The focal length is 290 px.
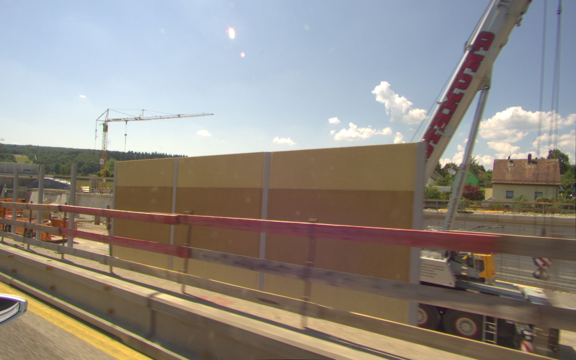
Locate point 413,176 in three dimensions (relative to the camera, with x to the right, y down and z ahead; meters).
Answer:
(3.31, -0.22, 7.79)

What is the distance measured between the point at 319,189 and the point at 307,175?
2.08 feet

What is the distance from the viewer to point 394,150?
8059 millimetres

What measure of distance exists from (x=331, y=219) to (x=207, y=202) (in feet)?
17.8

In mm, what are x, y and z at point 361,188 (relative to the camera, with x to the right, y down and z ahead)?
(2107, 79, 8534)

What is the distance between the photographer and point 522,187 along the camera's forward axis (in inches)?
1956

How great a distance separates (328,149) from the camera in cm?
912

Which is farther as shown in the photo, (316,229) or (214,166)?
(214,166)

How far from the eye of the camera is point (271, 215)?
33.5 feet

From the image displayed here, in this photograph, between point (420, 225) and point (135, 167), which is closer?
point (420, 225)

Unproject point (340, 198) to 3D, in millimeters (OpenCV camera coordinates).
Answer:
(1556, 364, 8853)

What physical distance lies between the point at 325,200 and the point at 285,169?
1.77 metres

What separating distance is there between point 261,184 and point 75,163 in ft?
48.3

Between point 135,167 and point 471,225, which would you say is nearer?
point 135,167

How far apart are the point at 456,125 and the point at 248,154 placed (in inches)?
336

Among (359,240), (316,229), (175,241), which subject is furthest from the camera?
(175,241)

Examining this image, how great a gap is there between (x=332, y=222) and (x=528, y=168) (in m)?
58.7

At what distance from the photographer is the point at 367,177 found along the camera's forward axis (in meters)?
8.45

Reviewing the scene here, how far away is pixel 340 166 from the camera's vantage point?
890cm

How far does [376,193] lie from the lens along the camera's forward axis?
8278mm

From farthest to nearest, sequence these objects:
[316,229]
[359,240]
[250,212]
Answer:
[250,212]
[316,229]
[359,240]

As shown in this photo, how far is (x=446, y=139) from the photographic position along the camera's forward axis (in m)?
12.2

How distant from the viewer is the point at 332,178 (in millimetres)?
9026
